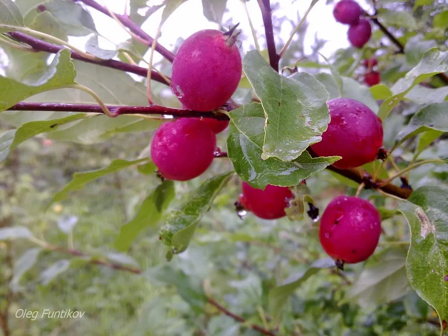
Q: which is deeper the wet branch @ (76, 56) or the glossy leaf @ (253, 152)
A: The wet branch is farther.
Q: Not the length, the width: how wide is the red crabapple @ (206, 70)?
A: I'd estimate 25 millimeters.
Q: Can you estimate how wide the glossy leaf @ (253, 152) actually is?
A: 31 millimeters wide.
Q: Width of the thin twig @ (117, 110) please.
A: It measures about 4 millimeters.
Q: What length does the crabapple cluster @ (198, 93) have?
A: It measures roughly 57 millimeters.
Q: Find the distance between the thin twig @ (117, 110) and the wet branch @ (76, 56).
A: About 39 millimeters apart.
